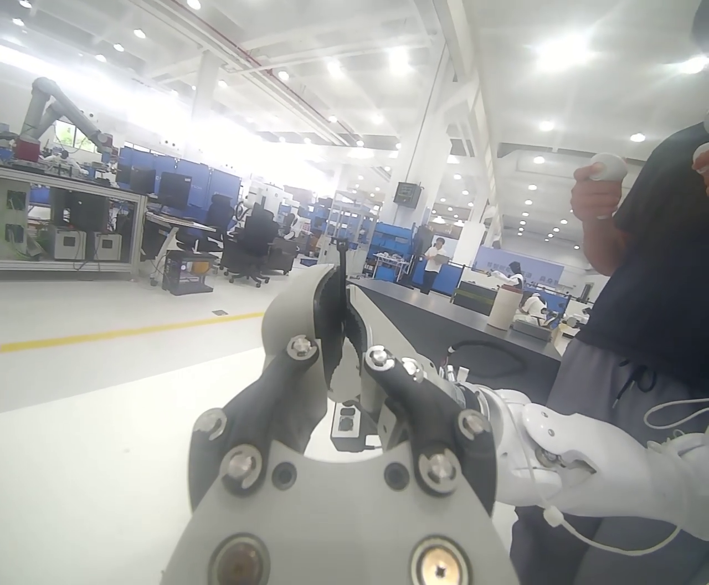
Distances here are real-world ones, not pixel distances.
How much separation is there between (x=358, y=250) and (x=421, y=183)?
1738mm

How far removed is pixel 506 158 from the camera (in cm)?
617.2

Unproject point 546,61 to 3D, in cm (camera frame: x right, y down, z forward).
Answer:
(284.9, -327.0, 341.3)

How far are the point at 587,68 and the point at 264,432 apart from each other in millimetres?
5666

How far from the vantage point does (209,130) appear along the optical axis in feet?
20.639

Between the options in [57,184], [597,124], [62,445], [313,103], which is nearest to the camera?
[62,445]

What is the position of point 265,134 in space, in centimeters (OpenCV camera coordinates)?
(-231.7, -456.1, 754.7)

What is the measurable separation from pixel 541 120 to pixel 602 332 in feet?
20.475

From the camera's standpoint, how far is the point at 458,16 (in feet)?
9.812

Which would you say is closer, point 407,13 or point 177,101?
point 407,13

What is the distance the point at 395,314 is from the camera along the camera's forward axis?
1128mm

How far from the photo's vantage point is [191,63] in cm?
570.0

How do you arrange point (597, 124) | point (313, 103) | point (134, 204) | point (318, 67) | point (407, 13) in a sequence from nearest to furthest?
point (134, 204) < point (407, 13) < point (597, 124) < point (318, 67) < point (313, 103)

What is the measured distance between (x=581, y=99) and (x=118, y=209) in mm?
6973

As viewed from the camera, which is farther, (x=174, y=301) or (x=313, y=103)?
(x=313, y=103)

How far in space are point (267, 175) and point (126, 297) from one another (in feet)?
18.923

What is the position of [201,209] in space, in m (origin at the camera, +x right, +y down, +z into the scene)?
(-2.141, -1.241, 3.891)

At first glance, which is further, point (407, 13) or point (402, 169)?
point (402, 169)

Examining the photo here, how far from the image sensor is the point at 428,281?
5298mm

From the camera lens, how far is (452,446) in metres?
0.080

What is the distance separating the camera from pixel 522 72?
393.9 cm

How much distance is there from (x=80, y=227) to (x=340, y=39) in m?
4.977

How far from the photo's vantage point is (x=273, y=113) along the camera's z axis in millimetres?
7025
